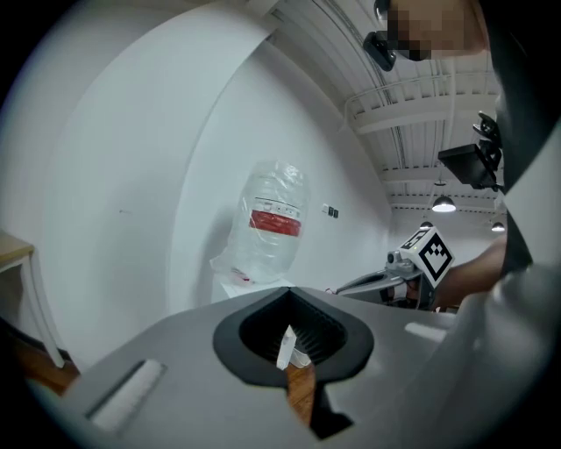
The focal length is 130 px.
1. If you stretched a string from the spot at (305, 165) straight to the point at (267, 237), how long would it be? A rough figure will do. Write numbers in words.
Ninety-four centimetres.
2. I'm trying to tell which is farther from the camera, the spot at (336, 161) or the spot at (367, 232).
The spot at (367, 232).
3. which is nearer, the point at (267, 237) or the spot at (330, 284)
The point at (267, 237).
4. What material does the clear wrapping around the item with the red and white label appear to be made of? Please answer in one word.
Plastic
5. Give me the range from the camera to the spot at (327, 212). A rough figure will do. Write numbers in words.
One hundred forty-three centimetres.
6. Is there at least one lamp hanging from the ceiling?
Yes, there is.
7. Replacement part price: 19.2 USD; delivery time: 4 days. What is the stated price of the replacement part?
19.2 USD
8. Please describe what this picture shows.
A wide-angle view shows a grey surface with a black-rimmed opening, a plastic-wrapped item with a red and white label against a white wall, and a device bearing a black-and-white square marker to the right.
